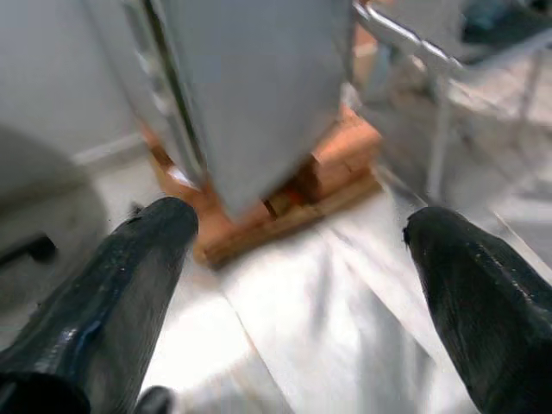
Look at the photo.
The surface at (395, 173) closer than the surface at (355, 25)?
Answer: no
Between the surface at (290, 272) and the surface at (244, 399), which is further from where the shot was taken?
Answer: I'd go with the surface at (290, 272).
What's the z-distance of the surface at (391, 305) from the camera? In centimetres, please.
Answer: Estimated at 86.1 cm.
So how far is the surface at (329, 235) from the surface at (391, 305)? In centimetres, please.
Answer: Straight line: 24.7 cm.
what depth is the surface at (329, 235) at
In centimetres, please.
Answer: About 99.2 cm from the camera.
